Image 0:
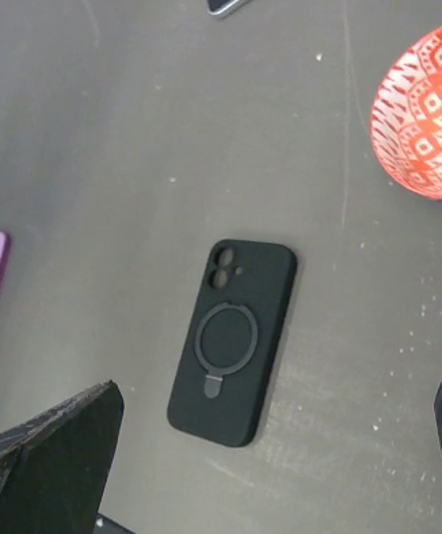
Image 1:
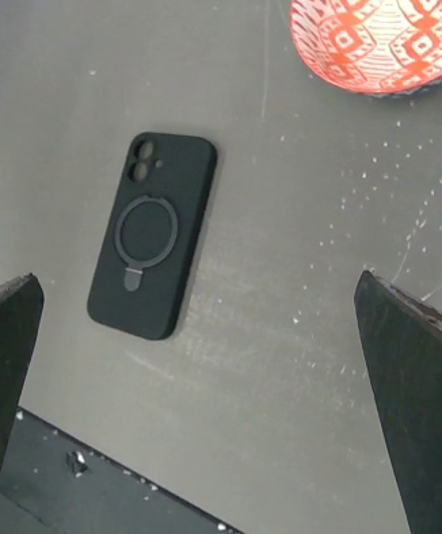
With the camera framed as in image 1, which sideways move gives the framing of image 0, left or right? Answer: left
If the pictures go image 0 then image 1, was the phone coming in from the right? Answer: yes
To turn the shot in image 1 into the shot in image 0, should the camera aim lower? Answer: no
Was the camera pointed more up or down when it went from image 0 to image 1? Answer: down
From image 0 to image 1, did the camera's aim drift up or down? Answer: down
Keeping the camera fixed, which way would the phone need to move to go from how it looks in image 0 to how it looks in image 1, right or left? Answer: left
